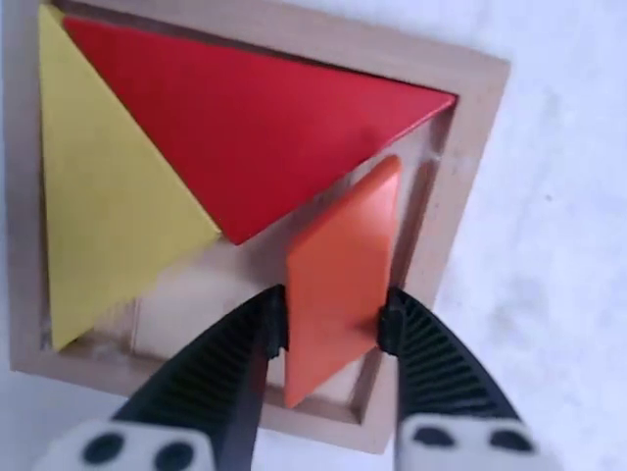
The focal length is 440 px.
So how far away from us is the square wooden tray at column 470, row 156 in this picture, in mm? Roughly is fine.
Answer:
126 mm from the camera.
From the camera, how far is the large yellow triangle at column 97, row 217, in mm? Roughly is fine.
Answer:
About 138 mm.
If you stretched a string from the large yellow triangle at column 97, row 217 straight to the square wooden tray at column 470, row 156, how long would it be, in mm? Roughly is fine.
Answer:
Close to 113 mm.
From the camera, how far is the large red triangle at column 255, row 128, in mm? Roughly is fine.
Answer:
Looks like 125 mm.
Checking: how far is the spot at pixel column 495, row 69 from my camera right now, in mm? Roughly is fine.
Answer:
It's 118 mm away.
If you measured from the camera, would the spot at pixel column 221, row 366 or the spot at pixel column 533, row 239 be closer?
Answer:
The spot at pixel column 221, row 366 is nearer.
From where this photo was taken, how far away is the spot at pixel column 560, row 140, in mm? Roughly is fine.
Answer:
The depth is 128 mm.
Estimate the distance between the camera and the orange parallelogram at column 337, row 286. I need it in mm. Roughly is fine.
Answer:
119 mm, roughly.
